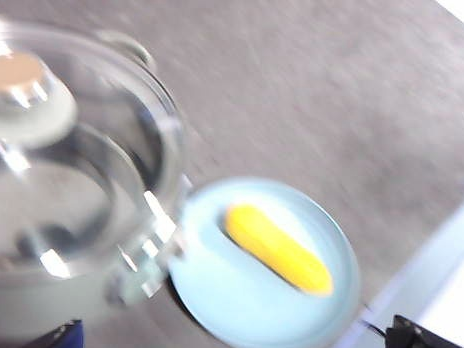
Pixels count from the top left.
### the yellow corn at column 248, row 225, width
37 mm

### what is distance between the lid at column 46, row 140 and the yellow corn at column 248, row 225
217 mm

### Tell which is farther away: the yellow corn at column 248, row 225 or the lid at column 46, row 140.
the yellow corn

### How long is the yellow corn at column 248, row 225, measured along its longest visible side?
134 mm

